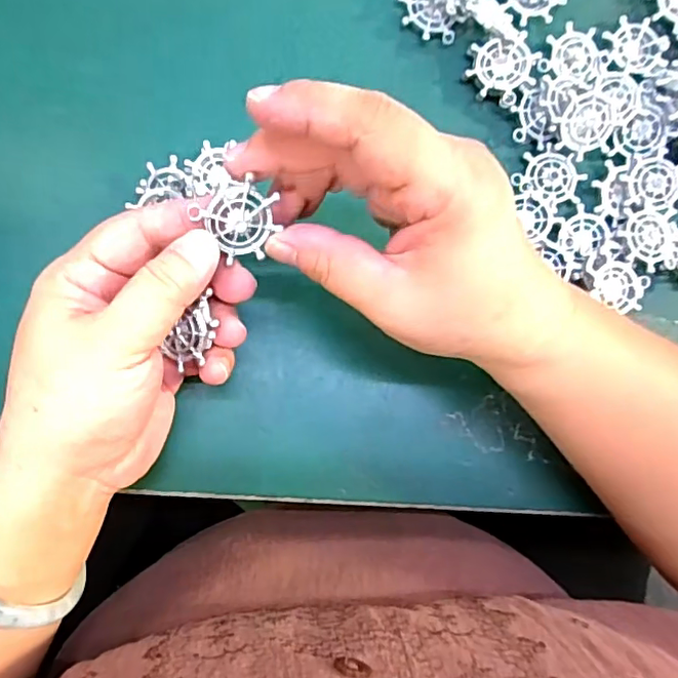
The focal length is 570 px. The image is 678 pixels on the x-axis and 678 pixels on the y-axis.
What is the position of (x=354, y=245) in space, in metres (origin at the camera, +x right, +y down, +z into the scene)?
(0.004, -0.033, 0.218)

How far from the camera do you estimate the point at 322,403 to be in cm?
27.5

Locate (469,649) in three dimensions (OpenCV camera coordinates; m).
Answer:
(0.045, 0.108, 0.196)

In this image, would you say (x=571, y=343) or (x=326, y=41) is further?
(x=326, y=41)

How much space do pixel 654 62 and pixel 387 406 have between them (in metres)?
0.21

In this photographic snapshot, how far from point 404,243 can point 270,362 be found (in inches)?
3.77

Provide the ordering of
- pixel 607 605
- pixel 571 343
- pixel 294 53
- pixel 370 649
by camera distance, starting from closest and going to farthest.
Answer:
pixel 370 649 → pixel 571 343 → pixel 607 605 → pixel 294 53

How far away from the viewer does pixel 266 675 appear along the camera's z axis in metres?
0.18

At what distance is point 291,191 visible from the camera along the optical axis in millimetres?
230

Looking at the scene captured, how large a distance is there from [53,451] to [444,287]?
14.5 centimetres

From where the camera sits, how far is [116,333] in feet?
0.62

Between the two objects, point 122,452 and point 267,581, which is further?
point 267,581

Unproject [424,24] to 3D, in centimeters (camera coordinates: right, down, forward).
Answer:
(3.9, -15.1, 30.5)

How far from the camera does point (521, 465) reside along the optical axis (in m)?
0.29

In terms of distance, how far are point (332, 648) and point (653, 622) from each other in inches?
5.33

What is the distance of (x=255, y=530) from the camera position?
0.31m

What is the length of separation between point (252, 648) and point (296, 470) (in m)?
0.09

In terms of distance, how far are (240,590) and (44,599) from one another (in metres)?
0.10

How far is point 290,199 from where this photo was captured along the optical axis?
0.23m

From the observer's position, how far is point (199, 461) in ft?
0.86

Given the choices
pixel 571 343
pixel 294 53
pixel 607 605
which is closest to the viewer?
pixel 571 343

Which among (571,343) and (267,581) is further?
(267,581)

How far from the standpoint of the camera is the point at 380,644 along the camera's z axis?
0.642 feet
